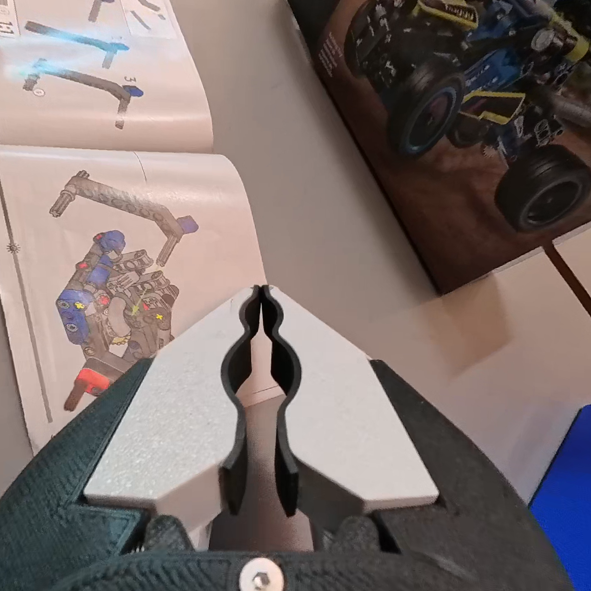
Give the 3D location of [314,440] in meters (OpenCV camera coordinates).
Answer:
(0.003, 0.029, 0.073)

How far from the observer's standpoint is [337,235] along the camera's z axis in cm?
22.6

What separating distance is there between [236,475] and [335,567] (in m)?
0.027

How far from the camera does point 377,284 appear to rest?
227 mm

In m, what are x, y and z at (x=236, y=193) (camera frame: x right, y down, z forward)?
(-0.030, -0.048, 0.181)

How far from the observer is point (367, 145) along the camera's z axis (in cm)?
26.0

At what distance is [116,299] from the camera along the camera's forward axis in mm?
144

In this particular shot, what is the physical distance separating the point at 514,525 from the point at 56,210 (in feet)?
0.555

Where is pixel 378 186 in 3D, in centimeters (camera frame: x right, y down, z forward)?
(5.3, -7.3, 26.4)

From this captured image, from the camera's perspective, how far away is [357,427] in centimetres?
7.6

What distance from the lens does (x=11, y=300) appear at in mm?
128

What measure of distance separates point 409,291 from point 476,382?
0.219ft

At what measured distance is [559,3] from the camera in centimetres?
17.3

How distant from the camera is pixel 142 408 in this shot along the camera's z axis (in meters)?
0.076

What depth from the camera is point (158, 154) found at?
0.563ft
